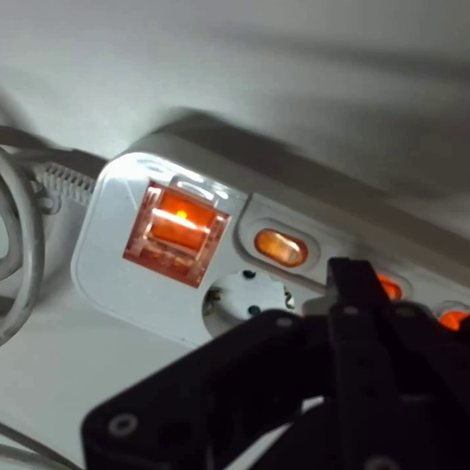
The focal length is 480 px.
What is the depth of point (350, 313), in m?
0.128
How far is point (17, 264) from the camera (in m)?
0.228
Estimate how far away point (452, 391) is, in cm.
9.0
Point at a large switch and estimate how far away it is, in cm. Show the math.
Position in the image: (177, 232)
Edge pixels: (137, 217), (215, 249)
Apparent size = sqrt((215 - 137)**2 + (249 - 217)**2) = 84 px
True size ~ 3.3 cm
Distance from the camera = focal length * true size / apparent size = 480 * 3.3 / 84 = 18.9 cm
